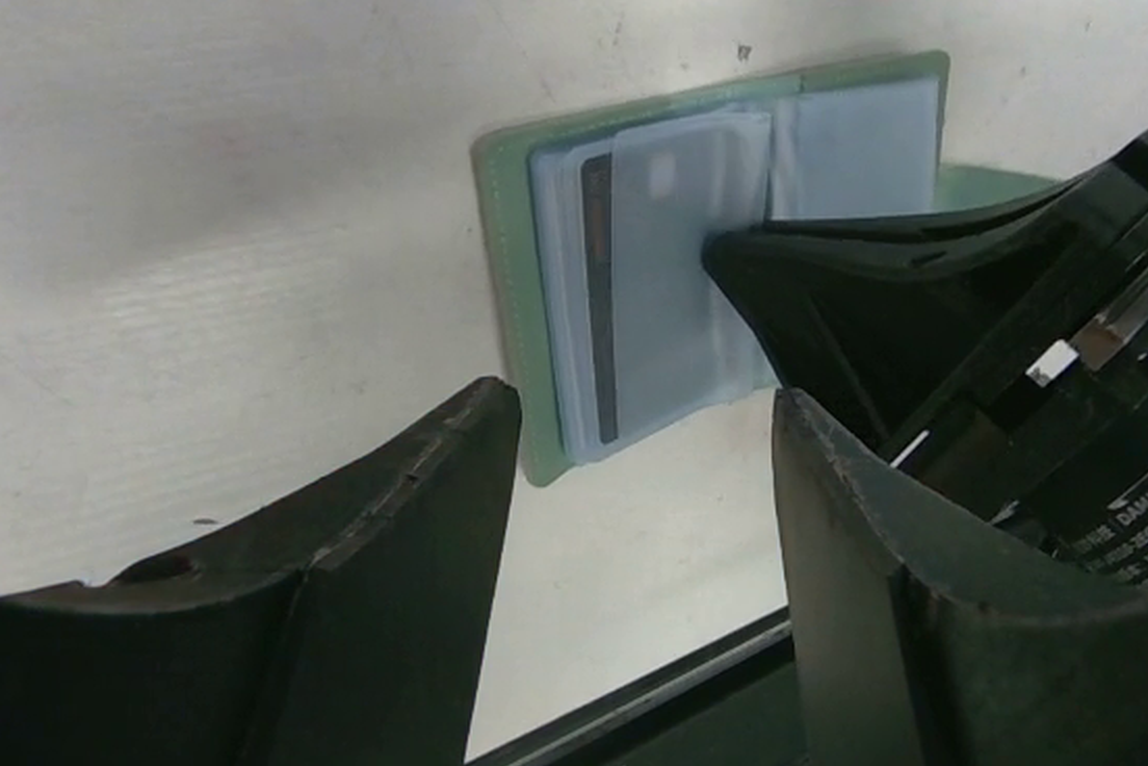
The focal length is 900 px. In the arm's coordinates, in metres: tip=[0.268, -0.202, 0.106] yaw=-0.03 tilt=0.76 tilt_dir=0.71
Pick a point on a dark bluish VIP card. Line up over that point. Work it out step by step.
Dark bluish VIP card: at (599, 169)
Going straight down, the gripper lands at: (428, 241)
Offset right in the image ≈ 0.048 m
Offset up in the image ≈ 0.011 m
Image right, in the arm's axes = (cos(yaw), sin(yaw)) = (cos(-0.03), sin(-0.03)) = (1.000, -0.030)
Image up, in the arm's axes = (-sin(yaw), cos(yaw)) = (0.030, 1.000)
Move = offset right * image right + offset up * image up = 0.048 * (1.000, -0.030) + 0.011 * (0.030, 1.000) = (0.048, 0.010) m
New position = tip + move = (0.268, -0.202) + (0.048, 0.010) = (0.316, -0.192) m
Length of the move = sqrt(0.048^2 + 0.010^2) = 0.049 m
Lined up before moving (within 0.02 m)? 0.049 >= 0.02, so no
